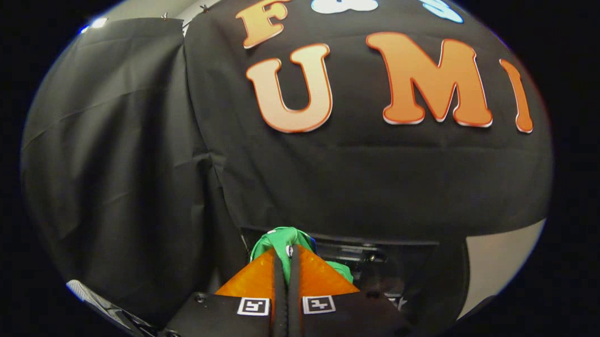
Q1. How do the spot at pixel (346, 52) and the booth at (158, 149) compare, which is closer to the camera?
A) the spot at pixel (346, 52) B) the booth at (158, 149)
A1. A)

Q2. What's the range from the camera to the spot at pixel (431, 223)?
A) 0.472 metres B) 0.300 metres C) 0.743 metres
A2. A)

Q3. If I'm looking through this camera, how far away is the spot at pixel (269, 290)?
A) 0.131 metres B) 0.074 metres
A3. B)

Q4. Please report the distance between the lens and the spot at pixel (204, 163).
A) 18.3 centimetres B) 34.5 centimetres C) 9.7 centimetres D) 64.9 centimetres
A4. D)

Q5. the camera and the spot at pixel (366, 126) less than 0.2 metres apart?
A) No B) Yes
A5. A)

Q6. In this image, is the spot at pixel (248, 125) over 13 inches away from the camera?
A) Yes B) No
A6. A)

